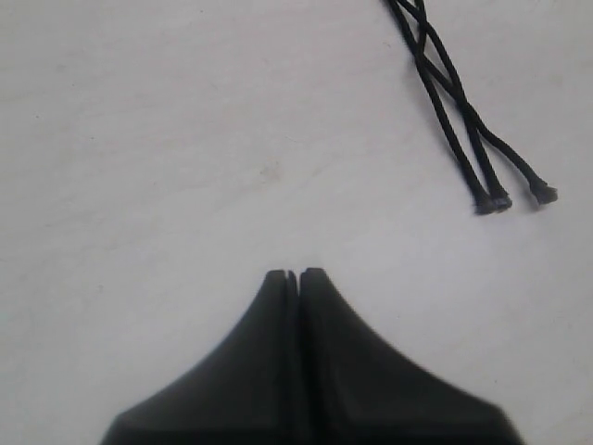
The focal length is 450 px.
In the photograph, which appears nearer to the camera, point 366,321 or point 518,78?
point 366,321

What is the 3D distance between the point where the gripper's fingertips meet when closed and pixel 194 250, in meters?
0.198

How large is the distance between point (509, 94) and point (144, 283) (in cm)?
34.1

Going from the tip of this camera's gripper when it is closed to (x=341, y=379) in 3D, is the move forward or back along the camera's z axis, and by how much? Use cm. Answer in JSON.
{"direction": "back", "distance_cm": 5.3}

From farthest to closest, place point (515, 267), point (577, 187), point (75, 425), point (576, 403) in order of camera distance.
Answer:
point (577, 187), point (515, 267), point (576, 403), point (75, 425)

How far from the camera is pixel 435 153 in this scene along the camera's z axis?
36.8 centimetres

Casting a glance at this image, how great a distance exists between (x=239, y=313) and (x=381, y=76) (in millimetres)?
237

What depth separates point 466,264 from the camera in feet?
1.085

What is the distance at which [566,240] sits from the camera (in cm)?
35.1

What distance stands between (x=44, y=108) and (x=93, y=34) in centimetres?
8.3

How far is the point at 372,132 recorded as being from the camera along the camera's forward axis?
14.57 inches

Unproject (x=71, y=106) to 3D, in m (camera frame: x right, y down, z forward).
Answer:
(-0.165, -0.071, 0.340)

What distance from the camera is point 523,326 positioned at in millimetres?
317

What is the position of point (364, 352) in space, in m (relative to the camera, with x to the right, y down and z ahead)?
(0.012, 0.025, 0.077)

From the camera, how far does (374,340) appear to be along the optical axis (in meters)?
0.084

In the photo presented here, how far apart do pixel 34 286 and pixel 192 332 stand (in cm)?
10.0

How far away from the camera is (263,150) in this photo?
34.8cm

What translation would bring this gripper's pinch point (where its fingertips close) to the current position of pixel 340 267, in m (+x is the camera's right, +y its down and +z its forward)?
(0.030, 0.014, 0.196)

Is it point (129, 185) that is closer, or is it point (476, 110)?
point (129, 185)

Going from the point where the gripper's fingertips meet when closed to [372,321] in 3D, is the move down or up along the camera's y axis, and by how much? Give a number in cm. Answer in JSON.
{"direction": "down", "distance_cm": 4.7}

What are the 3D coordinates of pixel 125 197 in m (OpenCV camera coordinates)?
(-0.116, -0.003, 0.314)

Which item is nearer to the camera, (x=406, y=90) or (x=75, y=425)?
(x=75, y=425)

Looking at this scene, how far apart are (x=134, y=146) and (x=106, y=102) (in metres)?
0.045

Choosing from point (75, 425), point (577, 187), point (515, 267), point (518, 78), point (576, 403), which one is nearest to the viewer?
point (75, 425)

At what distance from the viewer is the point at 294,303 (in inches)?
4.05

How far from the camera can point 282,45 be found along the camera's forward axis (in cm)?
40.3

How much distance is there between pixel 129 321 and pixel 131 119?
150mm
